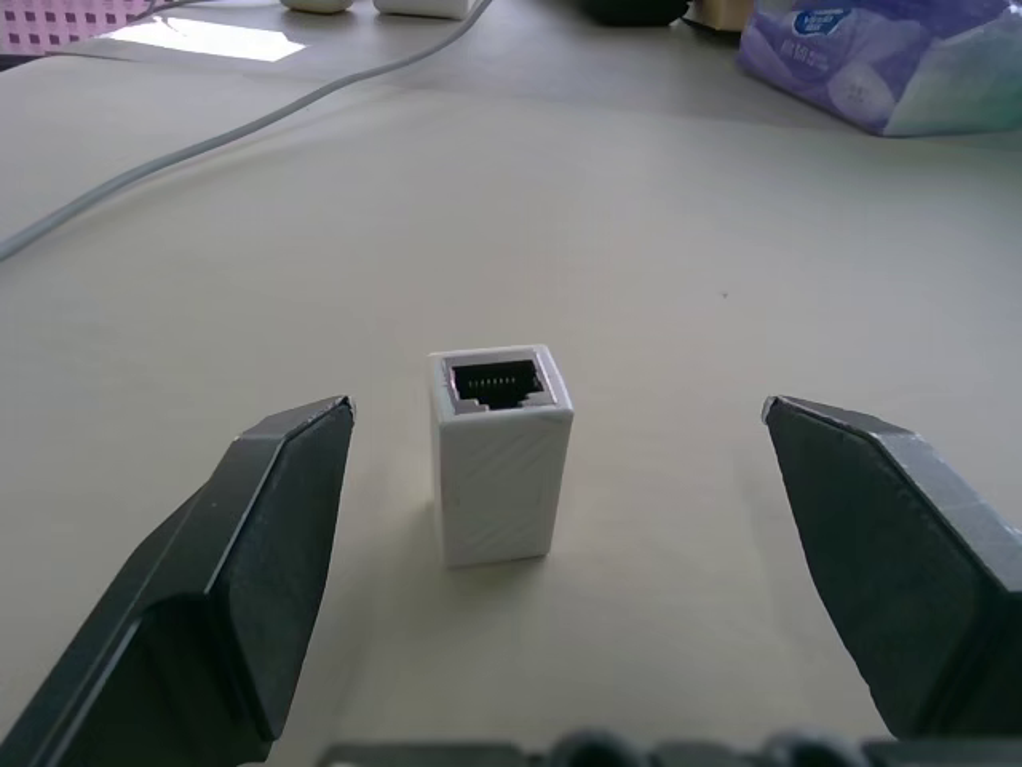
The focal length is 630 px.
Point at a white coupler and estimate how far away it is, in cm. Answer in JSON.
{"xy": [499, 456], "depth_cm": 10.3}
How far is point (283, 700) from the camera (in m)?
0.070
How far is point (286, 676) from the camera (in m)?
0.071
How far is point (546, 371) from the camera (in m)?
0.108
